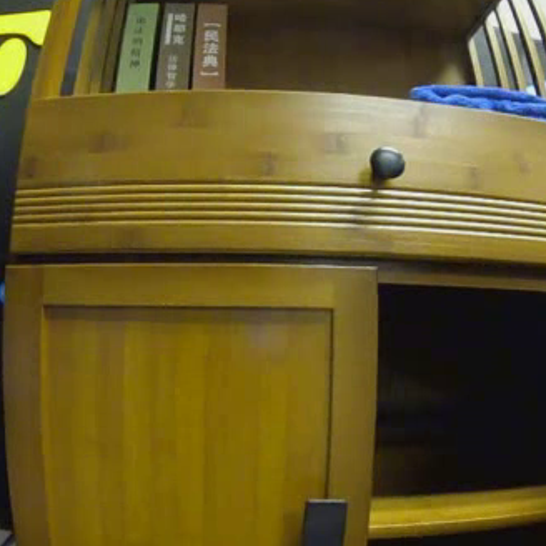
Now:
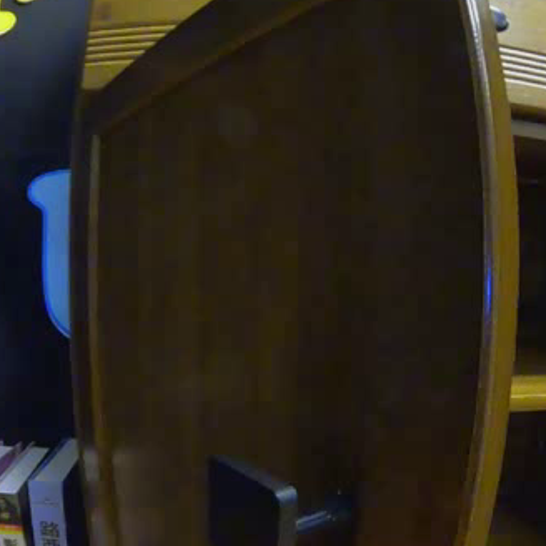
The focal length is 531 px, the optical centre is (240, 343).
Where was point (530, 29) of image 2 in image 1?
[437, 163]
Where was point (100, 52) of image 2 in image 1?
[24, 213]
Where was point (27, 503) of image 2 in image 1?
out of view
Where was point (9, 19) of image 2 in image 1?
out of view
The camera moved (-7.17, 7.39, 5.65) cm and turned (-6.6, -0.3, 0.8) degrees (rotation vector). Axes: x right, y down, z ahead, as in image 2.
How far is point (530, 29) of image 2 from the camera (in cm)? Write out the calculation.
Match in image 1: (437, 163)
Lens distortion: too large to triangulate
Depth ≈ 30.2 cm
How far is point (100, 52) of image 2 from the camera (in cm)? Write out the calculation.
Match in image 1: (24, 213)
Lens distortion: too large to triangulate
Depth ≈ 30.7 cm
